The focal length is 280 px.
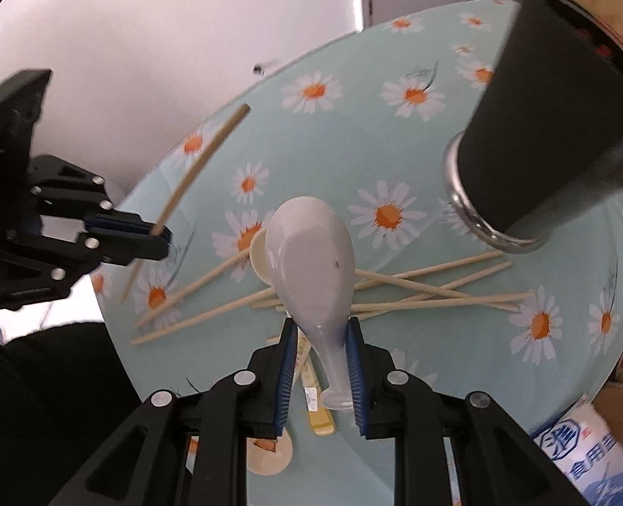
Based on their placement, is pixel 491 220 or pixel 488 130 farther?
pixel 491 220

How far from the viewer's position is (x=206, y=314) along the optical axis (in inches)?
7.97

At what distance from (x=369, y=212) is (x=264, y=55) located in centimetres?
149.6

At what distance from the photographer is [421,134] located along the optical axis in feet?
0.68

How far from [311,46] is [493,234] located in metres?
1.69

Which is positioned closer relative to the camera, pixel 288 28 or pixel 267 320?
pixel 267 320

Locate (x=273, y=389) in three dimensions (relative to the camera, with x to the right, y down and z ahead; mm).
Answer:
(-12, 41, 75)

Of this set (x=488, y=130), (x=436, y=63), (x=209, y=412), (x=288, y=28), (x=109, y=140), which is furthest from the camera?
(x=288, y=28)

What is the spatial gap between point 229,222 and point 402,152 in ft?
0.51

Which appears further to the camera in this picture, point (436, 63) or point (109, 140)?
point (109, 140)

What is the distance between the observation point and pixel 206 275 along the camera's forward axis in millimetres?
210

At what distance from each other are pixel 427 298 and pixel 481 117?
0.13 metres

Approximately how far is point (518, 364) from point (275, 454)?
7.85 inches

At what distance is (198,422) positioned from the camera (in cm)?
6.4

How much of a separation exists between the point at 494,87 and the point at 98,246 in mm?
236

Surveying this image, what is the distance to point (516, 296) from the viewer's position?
0.537 ft

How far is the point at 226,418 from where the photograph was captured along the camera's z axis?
61mm

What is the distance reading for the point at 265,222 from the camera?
0.21 metres

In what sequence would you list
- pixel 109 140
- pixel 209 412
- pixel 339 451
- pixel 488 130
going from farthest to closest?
pixel 109 140, pixel 339 451, pixel 488 130, pixel 209 412

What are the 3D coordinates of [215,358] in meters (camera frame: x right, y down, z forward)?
(-0.076, 0.082, 0.193)

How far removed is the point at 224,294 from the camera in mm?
204

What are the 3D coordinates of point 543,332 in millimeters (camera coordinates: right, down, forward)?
(184, 62, 151)

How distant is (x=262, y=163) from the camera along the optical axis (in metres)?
0.23
